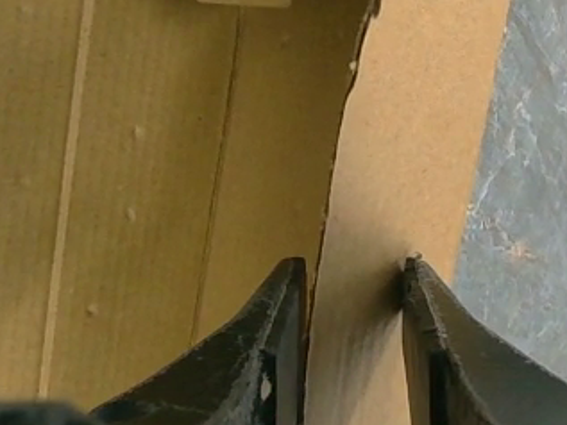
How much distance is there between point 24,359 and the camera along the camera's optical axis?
19.1 centimetres

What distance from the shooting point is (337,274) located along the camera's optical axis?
0.427 ft

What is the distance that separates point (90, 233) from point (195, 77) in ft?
0.173

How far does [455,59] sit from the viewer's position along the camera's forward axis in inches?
5.55

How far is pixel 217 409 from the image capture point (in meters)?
0.077

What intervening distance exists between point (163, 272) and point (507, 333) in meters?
0.250

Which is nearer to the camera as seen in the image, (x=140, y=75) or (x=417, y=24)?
(x=417, y=24)

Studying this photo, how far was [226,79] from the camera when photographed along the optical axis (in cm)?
20.3

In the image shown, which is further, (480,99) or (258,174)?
(258,174)

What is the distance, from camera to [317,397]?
13.3 cm

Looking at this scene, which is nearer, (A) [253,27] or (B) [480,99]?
(B) [480,99]

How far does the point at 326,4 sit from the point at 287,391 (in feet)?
0.323

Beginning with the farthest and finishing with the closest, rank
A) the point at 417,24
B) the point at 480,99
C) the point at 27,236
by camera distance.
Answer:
the point at 27,236
the point at 480,99
the point at 417,24

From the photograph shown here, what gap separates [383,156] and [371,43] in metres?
0.022

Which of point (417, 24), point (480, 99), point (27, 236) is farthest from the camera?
point (27, 236)

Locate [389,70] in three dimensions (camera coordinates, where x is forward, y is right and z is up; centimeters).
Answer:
(12.7, 1.9, 2.6)

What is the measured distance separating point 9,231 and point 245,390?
11.6 cm

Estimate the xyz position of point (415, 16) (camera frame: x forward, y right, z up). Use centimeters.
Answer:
(12.8, 2.5, 3.7)

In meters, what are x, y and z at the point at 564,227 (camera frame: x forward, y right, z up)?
(0.421, 0.176, -0.010)

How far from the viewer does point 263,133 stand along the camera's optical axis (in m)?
0.193

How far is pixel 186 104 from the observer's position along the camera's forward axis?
0.676 feet

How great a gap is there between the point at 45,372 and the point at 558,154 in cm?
30.6

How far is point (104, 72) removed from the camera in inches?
7.38
